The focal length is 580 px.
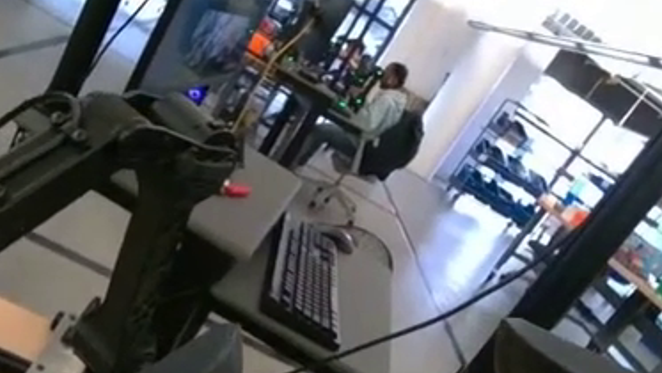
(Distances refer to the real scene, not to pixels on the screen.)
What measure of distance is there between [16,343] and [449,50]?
17.616 feet

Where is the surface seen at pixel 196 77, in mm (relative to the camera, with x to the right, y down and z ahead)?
(-260, -208, 1120)

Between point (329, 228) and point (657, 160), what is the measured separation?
3.109ft

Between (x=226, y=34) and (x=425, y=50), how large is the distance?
4.67 meters

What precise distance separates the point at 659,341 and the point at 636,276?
0.46 m

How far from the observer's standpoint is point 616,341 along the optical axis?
162.34 inches

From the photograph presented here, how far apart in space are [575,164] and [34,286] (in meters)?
4.55

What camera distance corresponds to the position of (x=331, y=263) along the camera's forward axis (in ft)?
4.02

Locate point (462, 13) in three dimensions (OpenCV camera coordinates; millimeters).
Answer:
(1214, -1595, 5538)

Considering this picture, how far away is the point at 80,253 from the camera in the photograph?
8.040 feet

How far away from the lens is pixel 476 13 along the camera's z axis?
554.0cm

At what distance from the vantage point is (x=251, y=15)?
4.134 feet

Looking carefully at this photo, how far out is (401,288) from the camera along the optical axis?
13.061 ft

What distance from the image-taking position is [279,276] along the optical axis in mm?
1019

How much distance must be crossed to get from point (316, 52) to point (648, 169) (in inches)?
121.87

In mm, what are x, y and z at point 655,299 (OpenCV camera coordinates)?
(2124, 740, 3756)

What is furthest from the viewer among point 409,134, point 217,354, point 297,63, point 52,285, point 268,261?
point 409,134

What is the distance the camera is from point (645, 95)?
4987 millimetres

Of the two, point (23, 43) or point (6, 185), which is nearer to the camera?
point (6, 185)

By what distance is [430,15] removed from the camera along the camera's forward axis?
5.52m

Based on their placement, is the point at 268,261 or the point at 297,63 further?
the point at 297,63

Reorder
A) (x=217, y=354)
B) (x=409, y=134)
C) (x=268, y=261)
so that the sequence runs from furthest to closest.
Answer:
1. (x=409, y=134)
2. (x=268, y=261)
3. (x=217, y=354)

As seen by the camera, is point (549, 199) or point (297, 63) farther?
point (549, 199)
